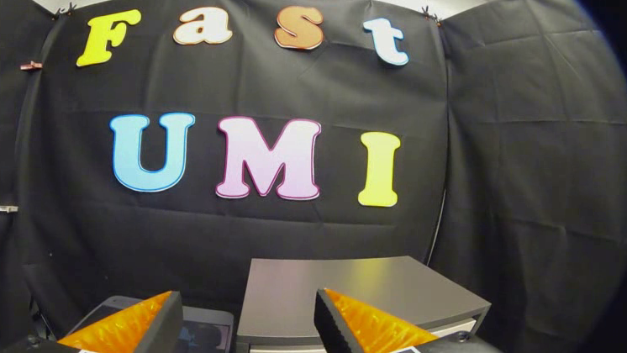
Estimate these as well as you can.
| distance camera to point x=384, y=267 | 544 millimetres |
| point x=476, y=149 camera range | 966 millimetres |
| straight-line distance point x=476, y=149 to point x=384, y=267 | 746 millimetres |
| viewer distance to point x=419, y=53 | 1090 millimetres |
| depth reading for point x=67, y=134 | 750 millimetres |
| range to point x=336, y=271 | 516 millimetres |
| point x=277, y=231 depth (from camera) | 927 millimetres |
